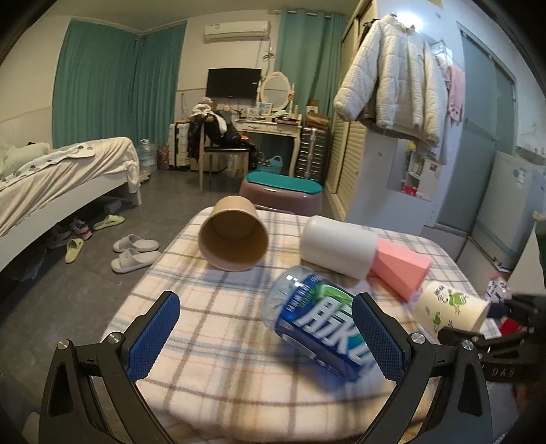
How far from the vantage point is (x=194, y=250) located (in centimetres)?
30.4

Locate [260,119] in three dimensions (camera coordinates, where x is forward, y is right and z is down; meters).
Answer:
(2.184, -0.052, -1.328)

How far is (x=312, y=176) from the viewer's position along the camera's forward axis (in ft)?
7.60

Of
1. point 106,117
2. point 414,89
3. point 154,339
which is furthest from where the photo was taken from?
point 106,117

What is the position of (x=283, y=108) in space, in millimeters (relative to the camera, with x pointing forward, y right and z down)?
(2288, 226, -1567)

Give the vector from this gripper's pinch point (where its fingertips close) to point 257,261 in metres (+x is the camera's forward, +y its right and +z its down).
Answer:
(0.145, -0.010, 0.001)

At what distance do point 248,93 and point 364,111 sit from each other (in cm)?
198.0

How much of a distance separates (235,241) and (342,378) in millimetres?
245

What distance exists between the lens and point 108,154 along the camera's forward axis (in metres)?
1.07

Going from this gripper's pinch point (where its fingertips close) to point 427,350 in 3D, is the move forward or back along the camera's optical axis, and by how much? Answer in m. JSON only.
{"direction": "back", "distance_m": 0.078}

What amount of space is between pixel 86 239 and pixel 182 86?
8.425 feet

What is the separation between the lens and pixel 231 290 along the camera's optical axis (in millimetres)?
245

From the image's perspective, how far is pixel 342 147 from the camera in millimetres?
1781

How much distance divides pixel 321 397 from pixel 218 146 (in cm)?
190.9

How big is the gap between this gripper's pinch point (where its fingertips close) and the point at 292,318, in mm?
47

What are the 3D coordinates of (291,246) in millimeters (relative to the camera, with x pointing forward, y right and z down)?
(343, 43, 21)

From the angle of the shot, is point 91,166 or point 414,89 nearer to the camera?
point 414,89

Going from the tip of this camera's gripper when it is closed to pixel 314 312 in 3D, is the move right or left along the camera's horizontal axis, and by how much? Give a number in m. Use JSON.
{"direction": "right", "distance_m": 0.038}

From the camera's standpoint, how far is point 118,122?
2421mm

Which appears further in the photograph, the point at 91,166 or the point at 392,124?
the point at 91,166

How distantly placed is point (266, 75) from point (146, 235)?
2378mm

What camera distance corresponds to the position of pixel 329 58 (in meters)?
1.89

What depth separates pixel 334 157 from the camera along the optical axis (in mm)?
2104

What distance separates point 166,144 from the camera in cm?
268.0

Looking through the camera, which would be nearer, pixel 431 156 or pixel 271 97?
pixel 431 156

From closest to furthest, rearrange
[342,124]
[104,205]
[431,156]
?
[431,156] < [104,205] < [342,124]

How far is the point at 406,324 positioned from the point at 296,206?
23.27 inches
